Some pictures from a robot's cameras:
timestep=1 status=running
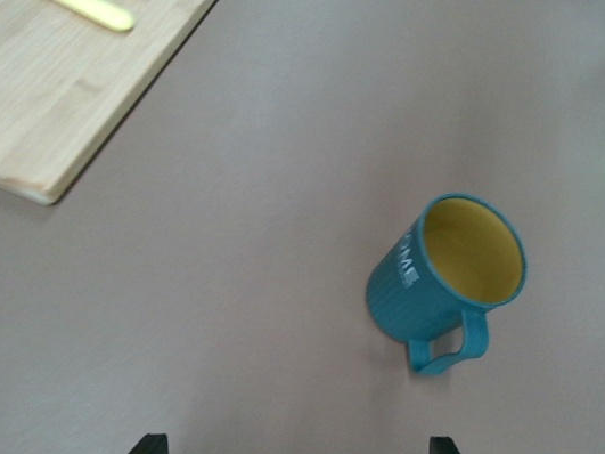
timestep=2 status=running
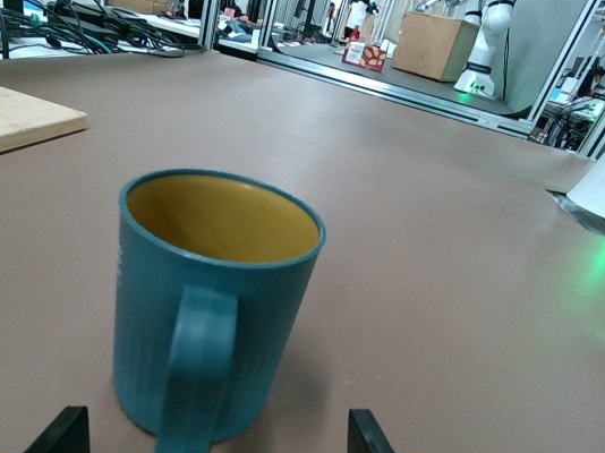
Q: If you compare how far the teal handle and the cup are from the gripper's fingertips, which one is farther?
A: cup
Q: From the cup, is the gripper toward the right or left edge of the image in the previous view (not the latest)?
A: left
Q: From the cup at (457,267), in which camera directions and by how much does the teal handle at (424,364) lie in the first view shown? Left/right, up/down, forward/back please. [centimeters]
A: left: 2.6, then down: 7.3, then back: 0.2
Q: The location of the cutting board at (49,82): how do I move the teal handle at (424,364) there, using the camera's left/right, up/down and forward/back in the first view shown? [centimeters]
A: left: 28.1, then up: 21.1, then back: 0.4
